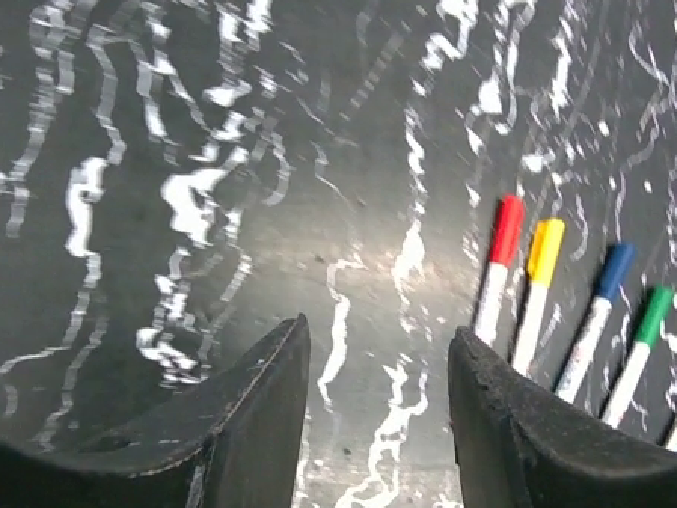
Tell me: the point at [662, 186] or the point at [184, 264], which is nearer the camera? The point at [184, 264].
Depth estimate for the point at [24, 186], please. 31.3 centimeters.
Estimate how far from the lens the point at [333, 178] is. 33.9 centimeters.
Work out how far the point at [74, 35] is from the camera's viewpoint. 32.2 centimeters.
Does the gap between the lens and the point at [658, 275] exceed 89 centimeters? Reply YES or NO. NO.
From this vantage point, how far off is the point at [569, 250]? 35.9 centimeters.
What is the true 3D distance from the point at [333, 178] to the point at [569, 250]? 15.3 centimeters.
